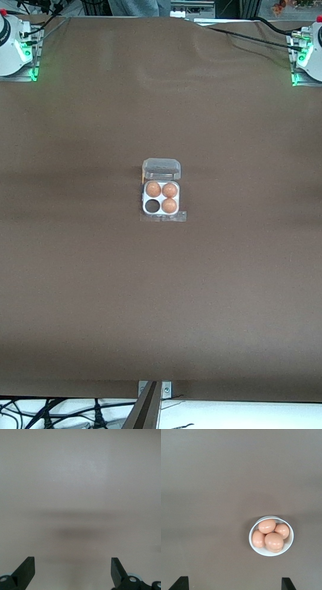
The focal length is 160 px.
I need to line up with the egg at x=274, y=541. How far sideways? (Unit: meters)
0.081 m right

how far till the fingertips are even with the egg at x=274, y=541
(Unit: meters)
0.228 m

